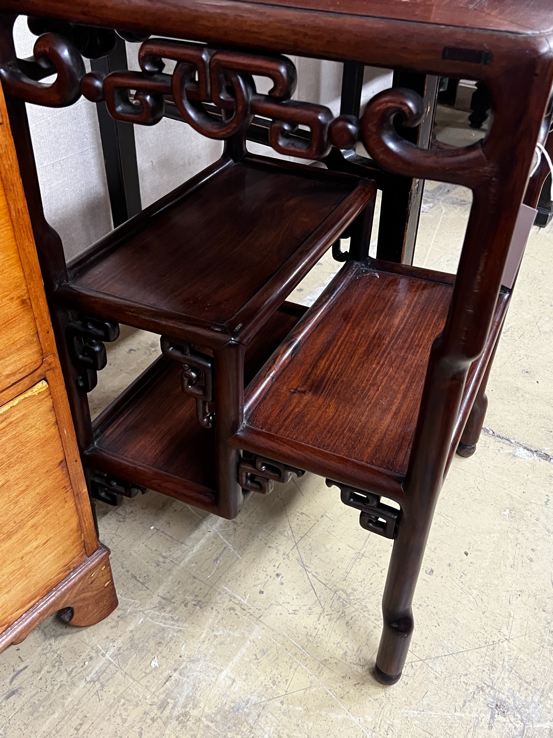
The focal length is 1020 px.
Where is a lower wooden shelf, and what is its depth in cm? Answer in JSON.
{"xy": [354, 377], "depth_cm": 120.3}
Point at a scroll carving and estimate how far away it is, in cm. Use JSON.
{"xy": [225, 94], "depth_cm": 91.7}
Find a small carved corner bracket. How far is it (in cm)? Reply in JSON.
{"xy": [411, 153], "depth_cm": 86.7}
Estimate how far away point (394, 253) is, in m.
1.532
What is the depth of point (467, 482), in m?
1.476
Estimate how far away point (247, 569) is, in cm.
133.3
